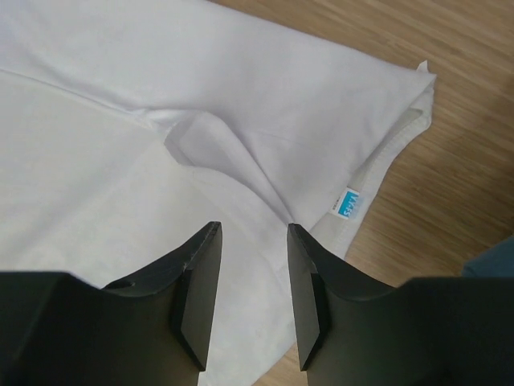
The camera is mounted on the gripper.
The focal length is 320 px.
To reach the white cloth @ (x=279, y=117), which vertical direction in the picture must the small blue label @ (x=348, y=204) travel?
up

Horizontally in the image, which side of the gripper is the small blue label @ (x=348, y=204) on?
right

Quick check: is the white cloth @ (x=279, y=117) left or right of the hand in the frame?
right

